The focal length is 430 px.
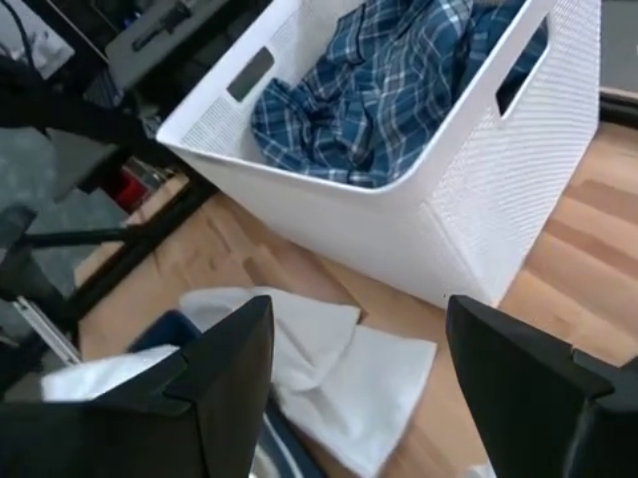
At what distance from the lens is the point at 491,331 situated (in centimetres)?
8.3

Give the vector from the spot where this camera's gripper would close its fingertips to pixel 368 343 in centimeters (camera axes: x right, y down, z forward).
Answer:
(3.9, 8.8, 33.4)

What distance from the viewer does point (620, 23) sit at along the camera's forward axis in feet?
5.419

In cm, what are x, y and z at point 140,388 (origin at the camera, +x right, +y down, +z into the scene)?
(-2.5, 2.1, 6.1)

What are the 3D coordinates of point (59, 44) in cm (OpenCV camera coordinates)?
(-135.5, -101.6, 226.7)

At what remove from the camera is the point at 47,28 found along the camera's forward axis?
7.270 feet

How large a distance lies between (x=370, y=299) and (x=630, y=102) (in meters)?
0.330

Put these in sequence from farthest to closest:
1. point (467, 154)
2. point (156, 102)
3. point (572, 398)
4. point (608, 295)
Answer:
point (156, 102) → point (608, 295) → point (467, 154) → point (572, 398)

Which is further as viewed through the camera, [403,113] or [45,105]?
[45,105]

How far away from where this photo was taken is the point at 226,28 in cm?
107.7

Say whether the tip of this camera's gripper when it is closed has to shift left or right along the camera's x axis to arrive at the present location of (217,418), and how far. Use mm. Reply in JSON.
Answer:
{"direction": "left", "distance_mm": 28}

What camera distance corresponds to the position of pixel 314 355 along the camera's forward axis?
45.9 centimetres

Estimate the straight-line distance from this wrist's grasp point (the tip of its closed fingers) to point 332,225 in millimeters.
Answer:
251

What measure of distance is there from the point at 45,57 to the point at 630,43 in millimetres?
2679

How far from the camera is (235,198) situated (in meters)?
0.527

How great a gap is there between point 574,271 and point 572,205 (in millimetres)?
74

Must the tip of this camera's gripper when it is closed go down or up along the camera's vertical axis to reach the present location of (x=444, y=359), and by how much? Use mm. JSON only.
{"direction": "down", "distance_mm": 91}

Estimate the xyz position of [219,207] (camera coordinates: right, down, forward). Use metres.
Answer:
(-0.173, -0.055, 0.763)

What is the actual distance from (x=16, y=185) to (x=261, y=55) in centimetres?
200.4

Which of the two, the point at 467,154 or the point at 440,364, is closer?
the point at 467,154

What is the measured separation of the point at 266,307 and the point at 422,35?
0.359m

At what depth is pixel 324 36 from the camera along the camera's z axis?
1.907 feet

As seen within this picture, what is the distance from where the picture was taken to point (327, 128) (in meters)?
0.545

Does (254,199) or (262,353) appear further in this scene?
(254,199)

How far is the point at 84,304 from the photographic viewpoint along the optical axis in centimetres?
80.1

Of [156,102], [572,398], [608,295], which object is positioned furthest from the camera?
[156,102]

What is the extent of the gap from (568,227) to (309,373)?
0.948 ft
